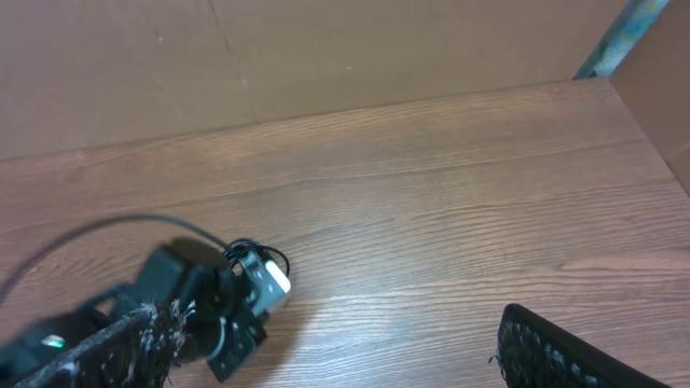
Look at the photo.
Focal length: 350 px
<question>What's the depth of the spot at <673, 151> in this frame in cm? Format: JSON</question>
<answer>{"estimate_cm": 60.7}</answer>
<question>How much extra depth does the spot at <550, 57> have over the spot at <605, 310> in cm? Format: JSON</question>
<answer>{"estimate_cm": 16.1}</answer>
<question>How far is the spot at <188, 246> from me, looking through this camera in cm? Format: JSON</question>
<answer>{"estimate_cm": 32.2}</answer>
